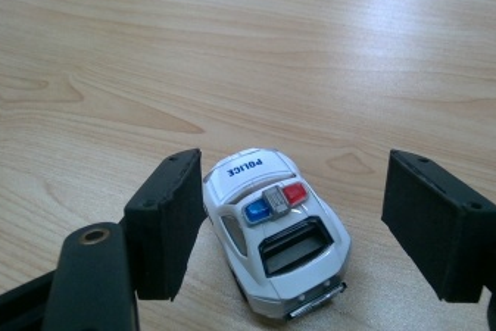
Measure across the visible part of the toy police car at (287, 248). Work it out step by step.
True size ≈ 6.5 cm
Edges: (239, 151), (316, 306)
Apparent size = √((316 - 239)² + (306 - 151)²) = 173 px
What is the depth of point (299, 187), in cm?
10.0
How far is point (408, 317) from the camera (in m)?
0.115
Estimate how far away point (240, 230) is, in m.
0.102
